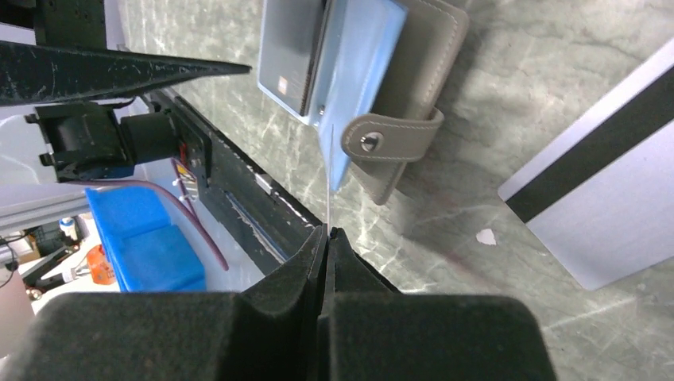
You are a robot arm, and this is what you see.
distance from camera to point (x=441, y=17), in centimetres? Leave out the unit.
14.0
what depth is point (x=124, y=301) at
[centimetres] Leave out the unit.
3.3
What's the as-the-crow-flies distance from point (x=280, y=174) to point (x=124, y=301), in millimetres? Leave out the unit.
274
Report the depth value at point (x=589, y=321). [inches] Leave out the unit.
5.6
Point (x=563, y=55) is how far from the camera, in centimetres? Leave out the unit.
12.3
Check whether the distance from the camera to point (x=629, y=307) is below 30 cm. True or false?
true
